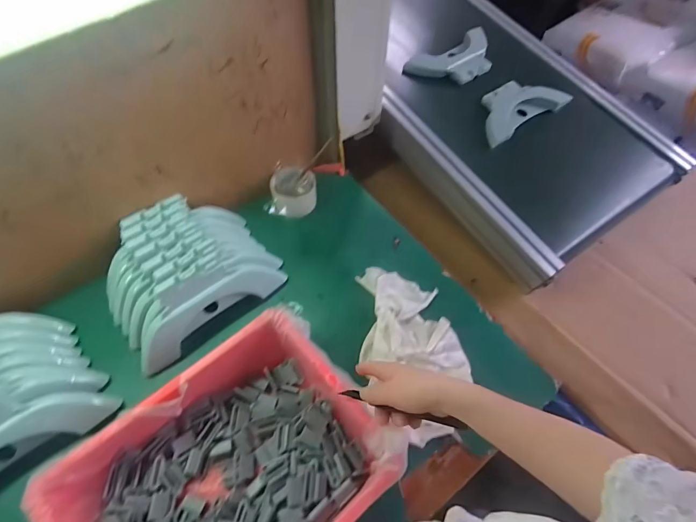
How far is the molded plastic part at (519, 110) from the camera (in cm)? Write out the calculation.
Endpoints: (488, 146), (572, 96)
Physical span ≈ 20.9 cm
Span in pixels = √((572 − 488)² + (146 − 96)²) = 98 px
Focal length ≈ 370 px
Distance from the camera = focal length × physical span ÷ span in pixels = 370 × 20.9 ÷ 98 = 78.9 cm
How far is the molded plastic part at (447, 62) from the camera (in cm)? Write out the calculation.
Endpoints: (403, 72), (486, 35)
Physical span ≈ 20.6 cm
Span in pixels = √((486 − 403)² + (72 − 35)²) = 91 px
Distance from the camera = focal length × physical span ÷ span in pixels = 370 × 20.6 ÷ 91 = 83.8 cm
